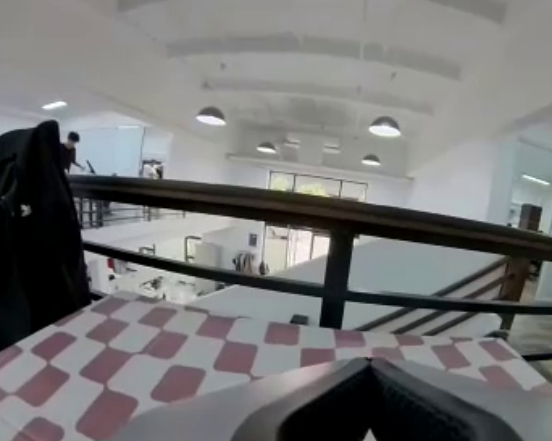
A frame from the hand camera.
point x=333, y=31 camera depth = 3.40m.
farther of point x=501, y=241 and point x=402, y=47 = Point x=402, y=47.
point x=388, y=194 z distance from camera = 6.35m.
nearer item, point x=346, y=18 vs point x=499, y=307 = Point x=499, y=307.
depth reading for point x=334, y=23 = 3.20m.
